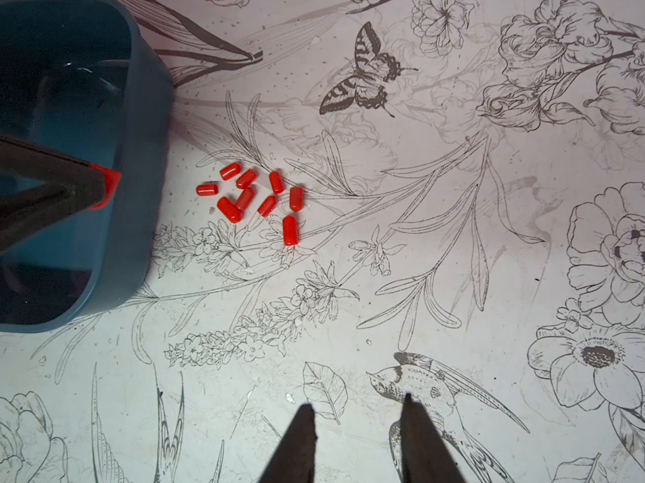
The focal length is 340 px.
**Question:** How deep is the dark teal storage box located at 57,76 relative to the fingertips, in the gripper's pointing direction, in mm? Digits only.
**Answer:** 300

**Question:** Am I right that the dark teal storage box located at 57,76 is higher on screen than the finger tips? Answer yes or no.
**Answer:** Yes

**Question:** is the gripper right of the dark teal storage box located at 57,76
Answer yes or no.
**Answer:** Yes

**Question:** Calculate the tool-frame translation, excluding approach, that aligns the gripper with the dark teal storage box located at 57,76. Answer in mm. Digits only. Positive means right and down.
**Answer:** (-303, -65)

